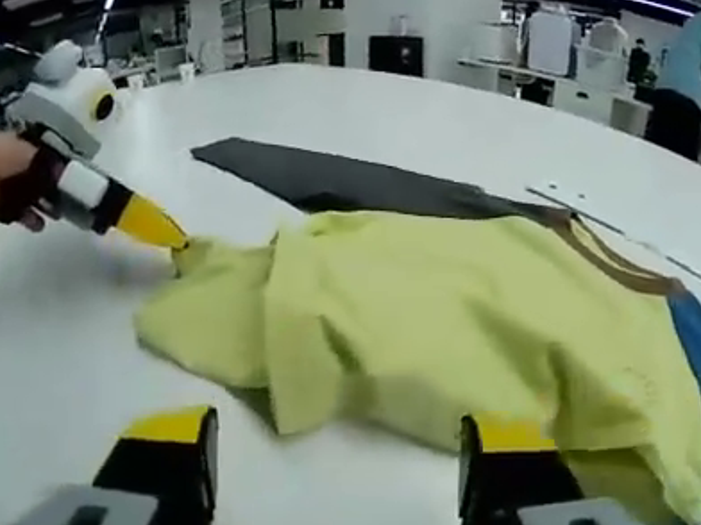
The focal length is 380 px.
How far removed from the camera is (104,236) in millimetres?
292

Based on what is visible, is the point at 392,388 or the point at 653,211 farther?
the point at 653,211

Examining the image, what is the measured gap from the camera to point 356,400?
0.510ft

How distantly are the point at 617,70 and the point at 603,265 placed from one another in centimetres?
213.8

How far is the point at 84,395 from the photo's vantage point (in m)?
0.157

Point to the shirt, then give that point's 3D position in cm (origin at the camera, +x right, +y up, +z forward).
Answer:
(455,345), at (5.1, -4.1, 17.6)

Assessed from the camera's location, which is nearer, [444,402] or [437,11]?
[444,402]

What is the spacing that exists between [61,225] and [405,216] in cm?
34.9

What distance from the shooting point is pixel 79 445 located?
0.431 ft

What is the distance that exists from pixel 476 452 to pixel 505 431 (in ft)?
0.041

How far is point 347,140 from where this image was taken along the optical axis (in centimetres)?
51.5

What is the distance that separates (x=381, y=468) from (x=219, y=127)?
60.9 centimetres

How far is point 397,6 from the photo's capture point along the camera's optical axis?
2.323 meters

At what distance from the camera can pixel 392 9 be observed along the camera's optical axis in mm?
2374

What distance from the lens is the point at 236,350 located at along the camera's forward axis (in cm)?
19.0

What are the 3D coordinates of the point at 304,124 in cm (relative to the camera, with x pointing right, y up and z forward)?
(-7.5, 23.1, 59.6)

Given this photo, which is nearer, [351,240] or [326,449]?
[326,449]

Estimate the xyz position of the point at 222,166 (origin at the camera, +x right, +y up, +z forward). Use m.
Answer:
(-0.153, 0.114, 0.423)
